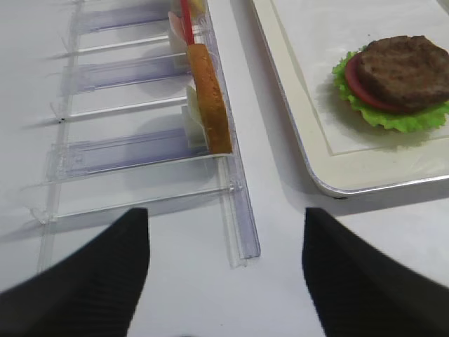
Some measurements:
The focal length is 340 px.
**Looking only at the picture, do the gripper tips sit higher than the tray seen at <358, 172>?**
No.

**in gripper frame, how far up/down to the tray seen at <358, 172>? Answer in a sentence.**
The up/down offset of the tray seen at <358, 172> from the tool axis, in gripper coordinates, is 59 mm down.

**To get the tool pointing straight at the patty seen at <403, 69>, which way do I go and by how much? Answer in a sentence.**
For a straight-on approach to the patty seen at <403, 69>, shift the end effector 167 mm to the right and 24 mm up.

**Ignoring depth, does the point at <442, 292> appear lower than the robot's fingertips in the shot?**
Yes.

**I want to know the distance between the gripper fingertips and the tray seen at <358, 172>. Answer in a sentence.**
From the end effector fingertips to the tray seen at <358, 172> it is 223 mm.

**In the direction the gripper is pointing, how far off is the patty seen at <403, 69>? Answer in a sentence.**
Projected onto the approach axis, the distance from the fingertips to the patty seen at <403, 69> comes to 225 mm.

